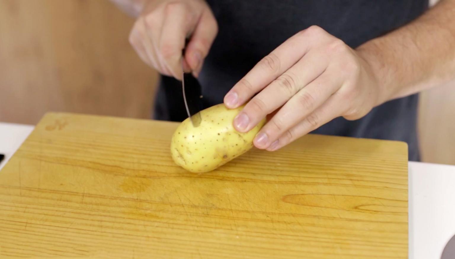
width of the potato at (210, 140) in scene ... 56 mm.
